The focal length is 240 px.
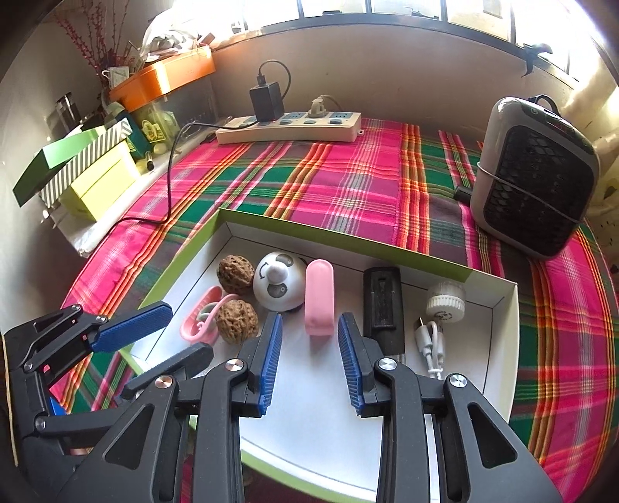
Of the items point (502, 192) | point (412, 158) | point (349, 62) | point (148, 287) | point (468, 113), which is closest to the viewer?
point (502, 192)

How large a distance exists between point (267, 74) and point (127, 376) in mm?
579

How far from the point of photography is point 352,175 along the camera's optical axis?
0.256 m

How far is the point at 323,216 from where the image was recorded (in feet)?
0.720

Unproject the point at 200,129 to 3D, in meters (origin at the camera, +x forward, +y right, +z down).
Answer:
(0.474, -0.260, -0.319)

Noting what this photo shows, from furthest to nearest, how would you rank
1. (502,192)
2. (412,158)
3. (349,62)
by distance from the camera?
(349,62) → (412,158) → (502,192)

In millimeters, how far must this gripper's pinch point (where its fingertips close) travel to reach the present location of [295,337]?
29

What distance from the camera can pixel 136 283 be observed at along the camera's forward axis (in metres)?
0.206

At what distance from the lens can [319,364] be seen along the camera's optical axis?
0.458 feet

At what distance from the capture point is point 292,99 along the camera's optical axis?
0.438 m

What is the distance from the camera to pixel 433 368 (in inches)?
4.53

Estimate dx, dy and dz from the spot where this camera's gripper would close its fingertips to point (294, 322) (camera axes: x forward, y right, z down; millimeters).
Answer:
(29, -10, 6)

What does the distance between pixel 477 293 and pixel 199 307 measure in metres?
0.198

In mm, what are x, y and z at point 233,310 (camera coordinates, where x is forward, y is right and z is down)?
(141, -46, 31)

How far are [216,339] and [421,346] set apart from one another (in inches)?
5.43

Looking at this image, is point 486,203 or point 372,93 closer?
point 486,203

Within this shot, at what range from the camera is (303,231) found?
0.171m

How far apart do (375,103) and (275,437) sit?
51.6cm

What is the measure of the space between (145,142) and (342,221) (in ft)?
1.864

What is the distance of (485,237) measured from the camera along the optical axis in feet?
0.579

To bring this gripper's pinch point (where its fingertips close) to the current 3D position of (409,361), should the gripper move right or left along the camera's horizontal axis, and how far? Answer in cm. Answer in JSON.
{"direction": "right", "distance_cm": 6.3}

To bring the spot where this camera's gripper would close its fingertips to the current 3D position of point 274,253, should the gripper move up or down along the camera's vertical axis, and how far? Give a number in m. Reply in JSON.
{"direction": "up", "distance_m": 0.041}

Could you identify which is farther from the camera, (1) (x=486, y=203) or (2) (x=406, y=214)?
(2) (x=406, y=214)

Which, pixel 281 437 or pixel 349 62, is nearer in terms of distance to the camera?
pixel 281 437

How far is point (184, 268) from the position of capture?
17.4 centimetres

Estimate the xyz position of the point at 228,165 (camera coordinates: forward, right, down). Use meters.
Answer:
(0.322, -0.118, -0.141)

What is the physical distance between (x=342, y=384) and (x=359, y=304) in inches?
2.21
